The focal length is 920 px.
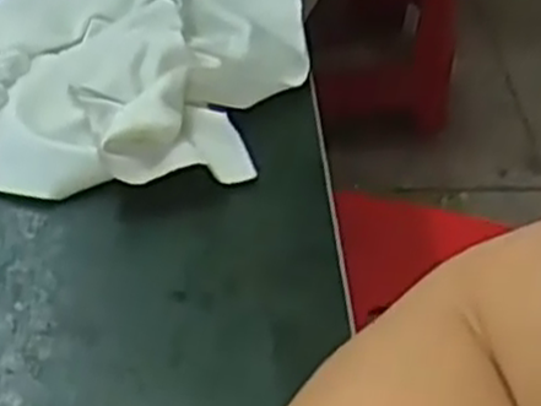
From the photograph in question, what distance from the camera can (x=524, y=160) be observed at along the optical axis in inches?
63.55

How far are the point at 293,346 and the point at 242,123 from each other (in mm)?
141

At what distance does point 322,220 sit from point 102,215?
0.368ft

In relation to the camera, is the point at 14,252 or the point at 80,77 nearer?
the point at 14,252

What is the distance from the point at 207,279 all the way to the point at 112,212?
66mm

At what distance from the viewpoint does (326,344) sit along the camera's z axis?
42.7cm

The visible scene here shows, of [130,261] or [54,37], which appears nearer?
[130,261]

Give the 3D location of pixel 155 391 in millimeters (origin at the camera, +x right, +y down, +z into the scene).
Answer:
(-51, 84, 402)

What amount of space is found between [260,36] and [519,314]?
266mm

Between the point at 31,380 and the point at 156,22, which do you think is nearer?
the point at 31,380

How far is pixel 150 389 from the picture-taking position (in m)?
0.40

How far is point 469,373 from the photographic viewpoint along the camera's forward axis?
34.3cm

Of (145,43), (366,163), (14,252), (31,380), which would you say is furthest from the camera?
(366,163)

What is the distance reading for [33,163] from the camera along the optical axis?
1.561ft

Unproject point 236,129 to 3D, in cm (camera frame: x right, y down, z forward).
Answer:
(-1.9, -4.0, 50.4)

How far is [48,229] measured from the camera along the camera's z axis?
46.5 centimetres

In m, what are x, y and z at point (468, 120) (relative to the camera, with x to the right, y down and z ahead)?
(0.297, -0.126, 1.492)

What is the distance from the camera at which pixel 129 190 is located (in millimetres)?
468

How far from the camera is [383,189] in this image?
150.0 centimetres

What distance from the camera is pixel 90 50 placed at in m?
0.53

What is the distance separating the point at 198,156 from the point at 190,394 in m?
0.13

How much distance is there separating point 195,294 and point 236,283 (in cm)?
2.0

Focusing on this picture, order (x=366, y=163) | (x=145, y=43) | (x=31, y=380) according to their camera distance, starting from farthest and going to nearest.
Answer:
(x=366, y=163), (x=145, y=43), (x=31, y=380)
